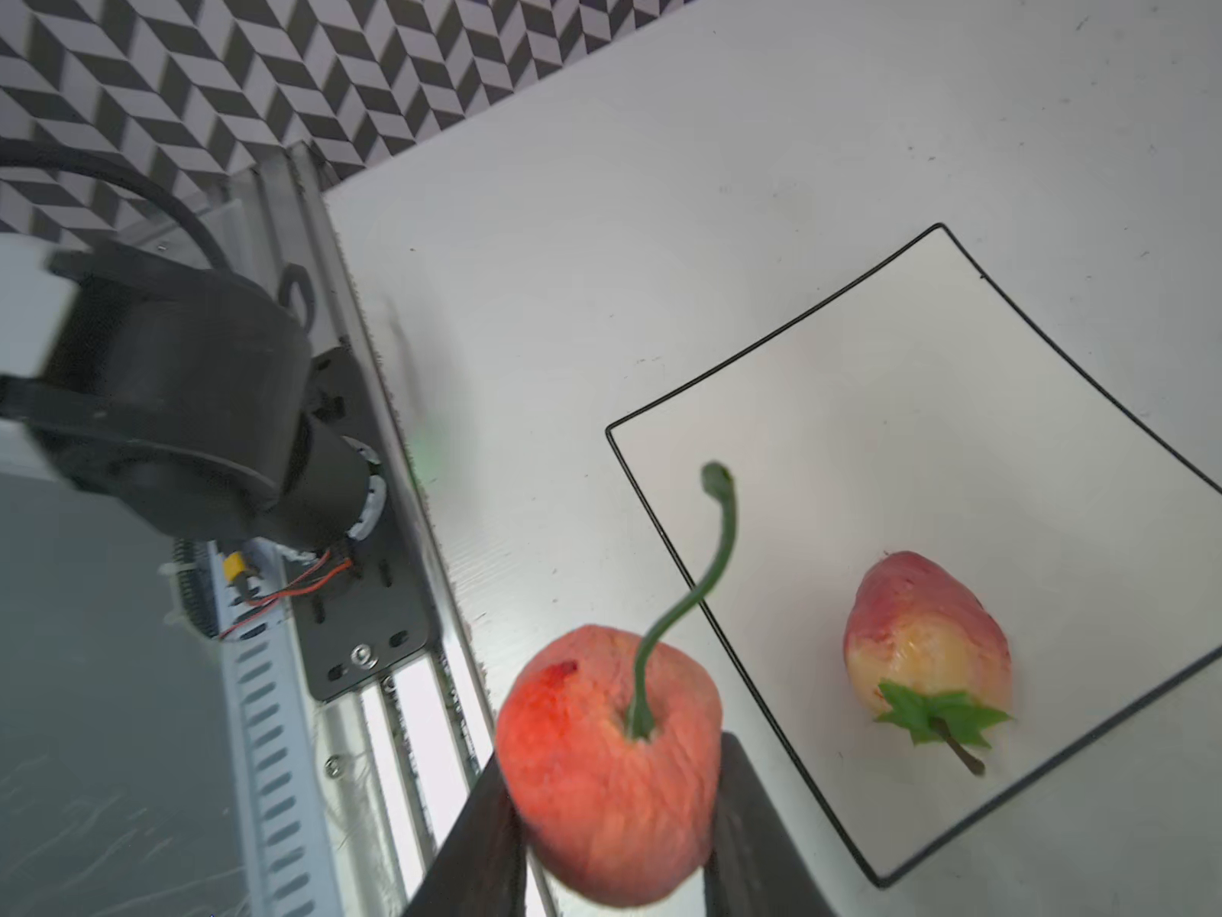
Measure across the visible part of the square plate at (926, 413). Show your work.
True size ≈ 22.8 cm
Edge pixels: (733, 665), (1128, 411)
Size in the image = √((1128 − 733)² + (665 − 411)²) = 470 px
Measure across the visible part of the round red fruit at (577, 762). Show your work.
True size ≈ 3.2 cm
Edge pixels: (496, 753), (719, 780)
Size in the image = √((719 − 496)² + (780 − 753)²) = 225 px
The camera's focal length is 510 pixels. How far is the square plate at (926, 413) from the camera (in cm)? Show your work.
Depth = focal length × true size / size in the image = 510 × 22.8 / 470 = 24.7 cm
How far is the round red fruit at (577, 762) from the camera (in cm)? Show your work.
Depth = focal length × true size / size in the image = 510 × 3.2 / 225 = 7.3 cm
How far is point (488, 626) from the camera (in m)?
0.27
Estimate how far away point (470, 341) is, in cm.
33.4
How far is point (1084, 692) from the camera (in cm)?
21.5
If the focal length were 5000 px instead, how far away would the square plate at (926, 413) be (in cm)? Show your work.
Depth = focal length × true size / size in the image = 5000 × 22.8 / 470 = 242.6 cm
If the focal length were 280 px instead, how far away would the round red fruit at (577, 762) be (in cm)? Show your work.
Depth = focal length × true size / size in the image = 280 × 3.2 / 225 = 4.0 cm
